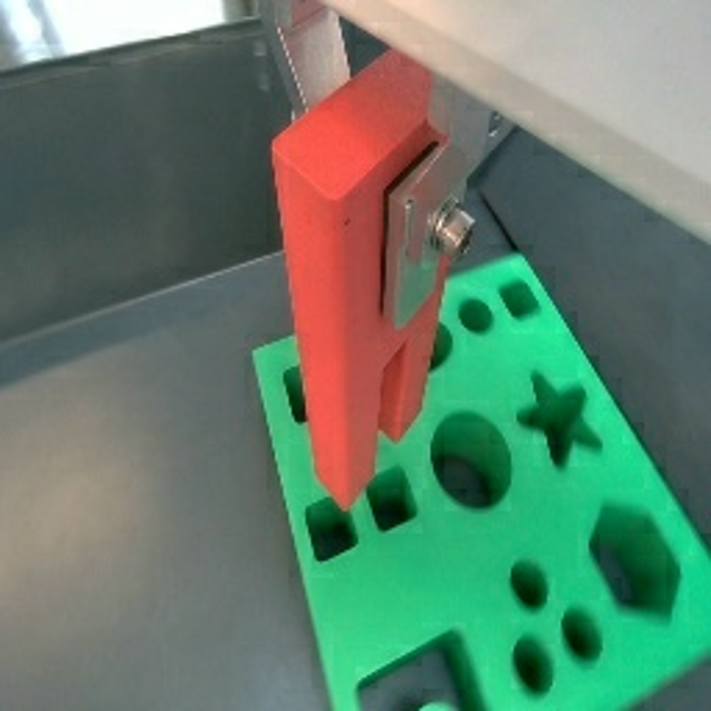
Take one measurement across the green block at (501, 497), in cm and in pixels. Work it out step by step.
True span: about 23.4 cm
Edge pixels: (295, 546), (651, 462)
Span in pixels = sqrt((651 - 295)^2 + (546 - 462)^2) = 366 px
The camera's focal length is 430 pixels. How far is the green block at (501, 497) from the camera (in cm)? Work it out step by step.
Distance from the camera = focal length * true span / span in pixels = 430 * 23.4 / 366 = 27.5 cm
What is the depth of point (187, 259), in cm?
39.6
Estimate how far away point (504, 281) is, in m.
0.35
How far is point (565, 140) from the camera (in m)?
0.07
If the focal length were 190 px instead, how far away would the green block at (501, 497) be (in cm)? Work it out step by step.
Distance from the camera = focal length * true span / span in pixels = 190 * 23.4 / 366 = 12.1 cm
